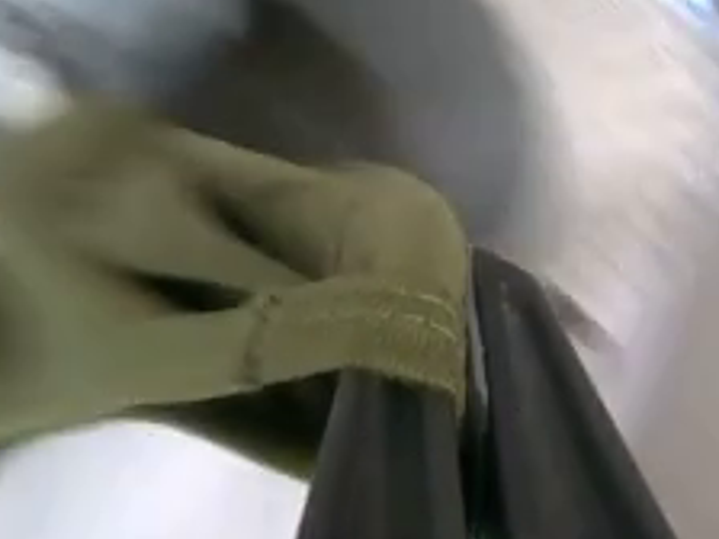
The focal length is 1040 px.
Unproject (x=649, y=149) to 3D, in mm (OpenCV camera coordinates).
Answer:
(224, -92, 803)

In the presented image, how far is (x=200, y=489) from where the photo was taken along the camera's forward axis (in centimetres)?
98.6

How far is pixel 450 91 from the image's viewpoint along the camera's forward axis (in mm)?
903

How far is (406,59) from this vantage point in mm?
906

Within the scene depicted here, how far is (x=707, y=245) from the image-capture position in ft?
4.584

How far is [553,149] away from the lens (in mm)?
863

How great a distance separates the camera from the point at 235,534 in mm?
1003

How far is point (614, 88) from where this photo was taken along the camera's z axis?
81.4 centimetres

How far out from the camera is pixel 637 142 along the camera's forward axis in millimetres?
811

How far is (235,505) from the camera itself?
1.006 metres
